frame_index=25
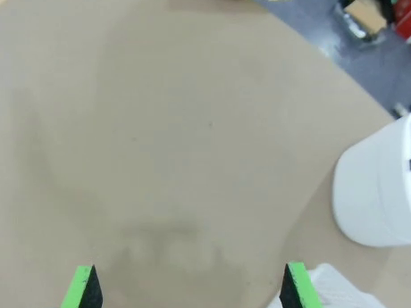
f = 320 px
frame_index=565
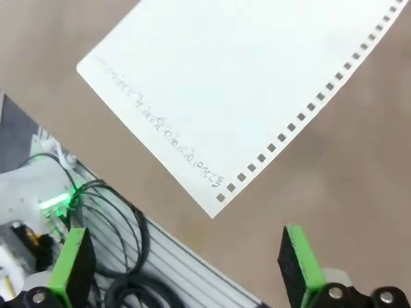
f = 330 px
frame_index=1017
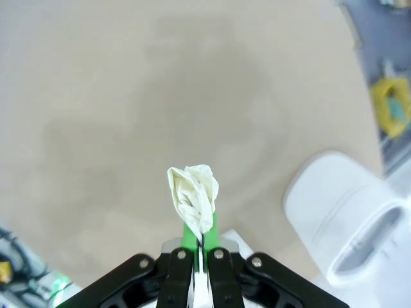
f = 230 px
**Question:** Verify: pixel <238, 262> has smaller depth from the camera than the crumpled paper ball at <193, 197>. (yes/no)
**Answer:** yes

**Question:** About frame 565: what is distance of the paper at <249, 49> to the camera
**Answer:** Its depth is about 19.4 centimeters.

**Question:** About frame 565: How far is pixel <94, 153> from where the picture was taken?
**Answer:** I'd say 48.6 centimeters.

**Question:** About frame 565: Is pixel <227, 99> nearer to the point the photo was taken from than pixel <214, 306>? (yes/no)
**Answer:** yes

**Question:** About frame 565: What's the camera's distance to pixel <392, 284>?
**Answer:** The depth is 30.5 centimeters.

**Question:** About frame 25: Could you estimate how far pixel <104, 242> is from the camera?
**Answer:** Estimated at 32.6 centimeters.

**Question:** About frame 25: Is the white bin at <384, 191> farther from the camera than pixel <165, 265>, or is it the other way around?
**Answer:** I'd go with pixel <165, 265>.

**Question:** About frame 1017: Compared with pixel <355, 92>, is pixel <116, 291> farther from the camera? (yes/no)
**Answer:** no

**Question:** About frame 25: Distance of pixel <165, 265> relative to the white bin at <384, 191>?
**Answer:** Roughly 23.9 centimeters.

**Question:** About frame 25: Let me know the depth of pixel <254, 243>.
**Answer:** Looks like 35.2 centimeters.

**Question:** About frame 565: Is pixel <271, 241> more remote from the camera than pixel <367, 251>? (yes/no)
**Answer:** yes

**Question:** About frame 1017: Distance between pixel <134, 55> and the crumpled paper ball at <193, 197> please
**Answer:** It's about 17.6 centimeters.

